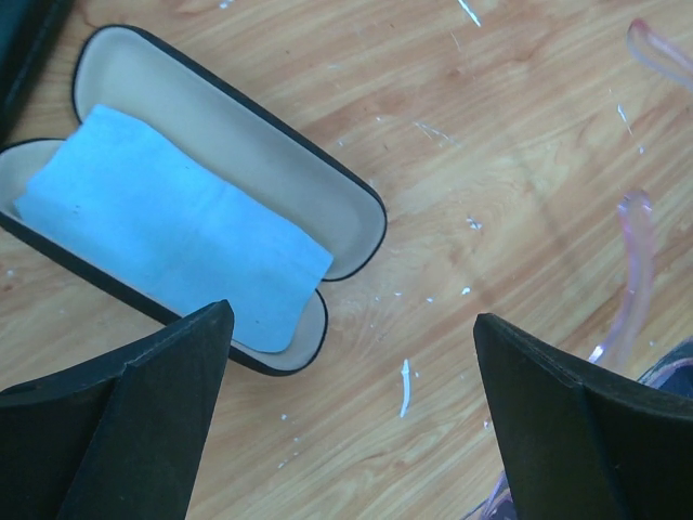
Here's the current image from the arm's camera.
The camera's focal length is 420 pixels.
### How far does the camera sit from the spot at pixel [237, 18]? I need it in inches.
Estimated at 9 inches.

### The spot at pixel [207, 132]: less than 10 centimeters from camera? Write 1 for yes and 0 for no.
0

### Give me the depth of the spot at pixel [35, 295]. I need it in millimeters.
The spot at pixel [35, 295] sits about 199 millimeters away.

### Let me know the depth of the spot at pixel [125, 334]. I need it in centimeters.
21 centimeters, roughly.

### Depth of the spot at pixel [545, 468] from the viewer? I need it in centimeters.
It's roughly 9 centimeters from the lens.

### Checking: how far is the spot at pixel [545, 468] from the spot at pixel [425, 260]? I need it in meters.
0.18 meters

